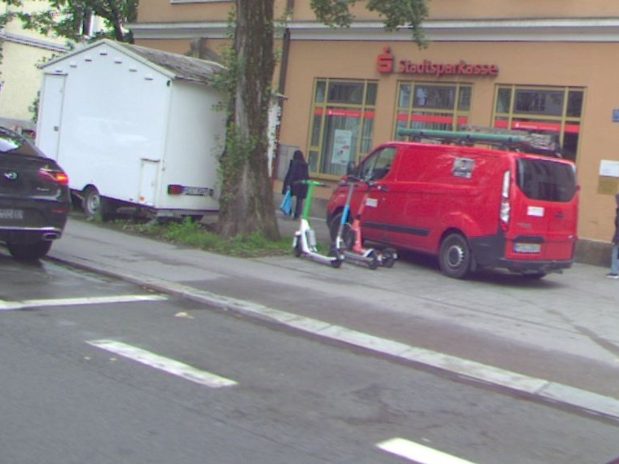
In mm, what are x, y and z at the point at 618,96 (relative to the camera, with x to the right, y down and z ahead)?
(6171, -2637, 15301)

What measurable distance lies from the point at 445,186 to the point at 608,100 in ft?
18.0

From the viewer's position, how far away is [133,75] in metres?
14.7

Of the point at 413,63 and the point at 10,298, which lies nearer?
the point at 10,298

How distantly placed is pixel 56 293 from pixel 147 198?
18.6 feet

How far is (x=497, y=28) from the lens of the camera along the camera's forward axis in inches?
682

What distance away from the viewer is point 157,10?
26.2 metres

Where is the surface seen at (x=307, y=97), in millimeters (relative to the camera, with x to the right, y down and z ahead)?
(-17, -3433, 21736)

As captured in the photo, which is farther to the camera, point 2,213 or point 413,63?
point 413,63

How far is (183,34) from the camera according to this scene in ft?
82.7

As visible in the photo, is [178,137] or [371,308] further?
[178,137]

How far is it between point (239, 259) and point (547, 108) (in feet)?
37.5

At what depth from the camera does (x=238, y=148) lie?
1360 centimetres

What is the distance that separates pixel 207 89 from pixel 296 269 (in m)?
4.35

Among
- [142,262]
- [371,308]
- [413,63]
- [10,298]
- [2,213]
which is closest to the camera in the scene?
[10,298]

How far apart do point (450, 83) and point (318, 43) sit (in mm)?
4506

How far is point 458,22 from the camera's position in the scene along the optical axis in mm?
17896

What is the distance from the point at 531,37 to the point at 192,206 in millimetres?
7903

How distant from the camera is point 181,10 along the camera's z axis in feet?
83.4

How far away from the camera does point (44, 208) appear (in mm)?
10038

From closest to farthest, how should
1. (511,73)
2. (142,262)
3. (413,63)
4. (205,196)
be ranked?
1. (142,262)
2. (205,196)
3. (511,73)
4. (413,63)

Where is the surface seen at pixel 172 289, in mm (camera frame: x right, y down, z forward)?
(-1451, 600, 9455)

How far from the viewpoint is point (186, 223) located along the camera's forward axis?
16588mm
